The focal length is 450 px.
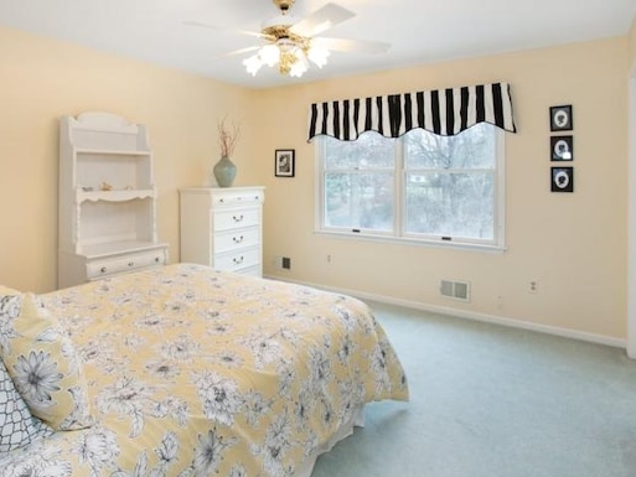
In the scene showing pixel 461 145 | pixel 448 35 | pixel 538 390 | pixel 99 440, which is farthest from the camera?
pixel 461 145

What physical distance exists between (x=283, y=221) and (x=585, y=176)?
3.14m

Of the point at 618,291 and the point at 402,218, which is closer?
the point at 618,291

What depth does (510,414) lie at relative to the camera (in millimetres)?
2645

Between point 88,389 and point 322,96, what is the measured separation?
4207 mm

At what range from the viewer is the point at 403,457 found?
2.22 meters

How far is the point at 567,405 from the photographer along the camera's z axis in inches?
108

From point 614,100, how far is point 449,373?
8.04 ft

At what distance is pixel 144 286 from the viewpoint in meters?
2.78

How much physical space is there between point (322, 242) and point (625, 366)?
2978mm

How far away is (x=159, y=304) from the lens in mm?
2456

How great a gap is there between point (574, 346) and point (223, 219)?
3.25 meters

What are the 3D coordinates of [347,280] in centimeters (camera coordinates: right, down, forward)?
(33, 47, 510)

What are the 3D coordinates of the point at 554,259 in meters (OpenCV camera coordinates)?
(1.99, 0.18, 3.94)

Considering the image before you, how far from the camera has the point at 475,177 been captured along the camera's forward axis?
14.1ft

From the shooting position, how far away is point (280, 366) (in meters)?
1.82

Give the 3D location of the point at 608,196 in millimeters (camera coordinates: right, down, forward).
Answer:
(2270, -333, 3682)

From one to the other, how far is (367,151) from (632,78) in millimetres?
2320

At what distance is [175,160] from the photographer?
4.61 meters

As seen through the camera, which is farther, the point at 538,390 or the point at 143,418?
the point at 538,390

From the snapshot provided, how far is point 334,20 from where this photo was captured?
7.64 ft

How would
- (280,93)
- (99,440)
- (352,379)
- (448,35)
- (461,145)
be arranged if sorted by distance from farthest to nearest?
(280,93), (461,145), (448,35), (352,379), (99,440)

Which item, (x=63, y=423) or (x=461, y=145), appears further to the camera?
(x=461, y=145)
